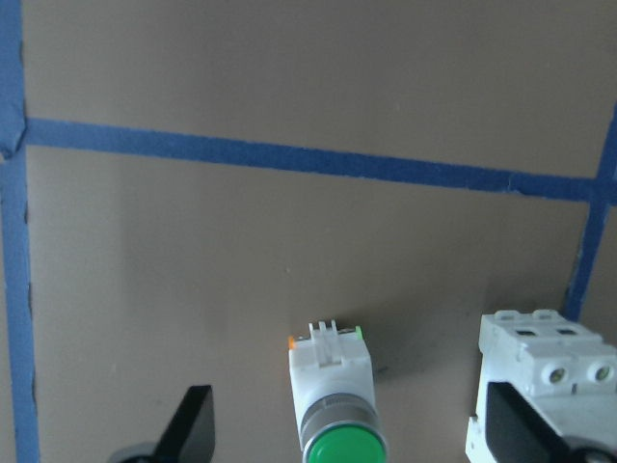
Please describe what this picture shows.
The picture shows a robot gripper's view of a white device with a round green top and a white block-like component on a greyish-brown surface marked with blue tape.
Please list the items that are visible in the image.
Green-topped white device, white block-like component, blue tape, dark gripper fingers
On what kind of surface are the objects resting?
The objects rest on a plain greyish-brown surface marked with strips of blue tape.
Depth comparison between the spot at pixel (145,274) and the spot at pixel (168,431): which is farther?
the spot at pixel (145,274)
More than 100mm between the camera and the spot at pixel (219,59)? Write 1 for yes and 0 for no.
1
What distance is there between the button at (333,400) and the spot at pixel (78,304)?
110mm
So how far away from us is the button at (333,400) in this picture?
147mm
